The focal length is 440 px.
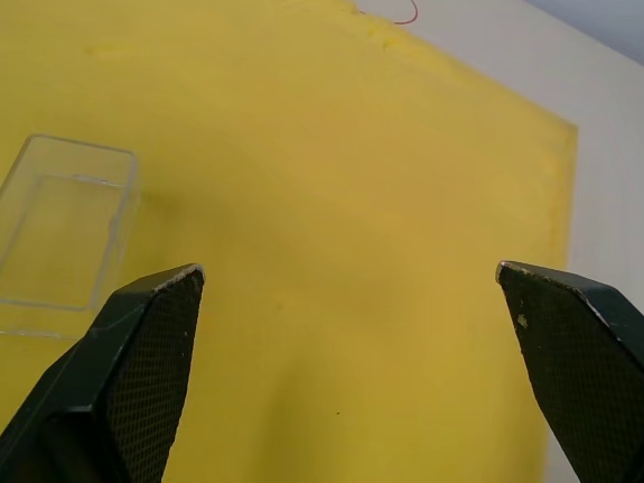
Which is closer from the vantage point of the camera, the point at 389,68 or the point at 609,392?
the point at 609,392

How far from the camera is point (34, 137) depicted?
0.17 meters

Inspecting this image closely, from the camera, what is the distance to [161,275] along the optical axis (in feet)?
0.29

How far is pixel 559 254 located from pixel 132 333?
240 mm

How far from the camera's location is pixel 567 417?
76 millimetres

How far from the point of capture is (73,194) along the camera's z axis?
0.534ft

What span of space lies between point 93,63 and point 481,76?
0.28m

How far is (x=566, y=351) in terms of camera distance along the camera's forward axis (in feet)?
0.25

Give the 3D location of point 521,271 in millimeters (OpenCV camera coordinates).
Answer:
(42, 6, 93)

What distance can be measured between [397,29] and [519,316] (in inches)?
12.48

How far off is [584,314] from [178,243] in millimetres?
133

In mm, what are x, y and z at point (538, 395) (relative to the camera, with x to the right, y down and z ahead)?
(43, 31, 87)

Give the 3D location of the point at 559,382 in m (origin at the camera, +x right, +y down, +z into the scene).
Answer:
(0.043, 0.025, 0.078)

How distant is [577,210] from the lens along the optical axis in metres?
0.28

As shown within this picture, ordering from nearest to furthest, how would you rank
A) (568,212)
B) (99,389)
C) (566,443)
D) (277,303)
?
1. (99,389)
2. (566,443)
3. (277,303)
4. (568,212)

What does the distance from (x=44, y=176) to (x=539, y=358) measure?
0.17 metres

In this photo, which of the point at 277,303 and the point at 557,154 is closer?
the point at 277,303

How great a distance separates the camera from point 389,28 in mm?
345

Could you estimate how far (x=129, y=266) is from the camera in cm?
15.2

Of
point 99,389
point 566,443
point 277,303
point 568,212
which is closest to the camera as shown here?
point 99,389

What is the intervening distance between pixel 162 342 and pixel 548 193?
268 millimetres

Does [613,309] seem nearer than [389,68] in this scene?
Yes

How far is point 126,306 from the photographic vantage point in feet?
0.23
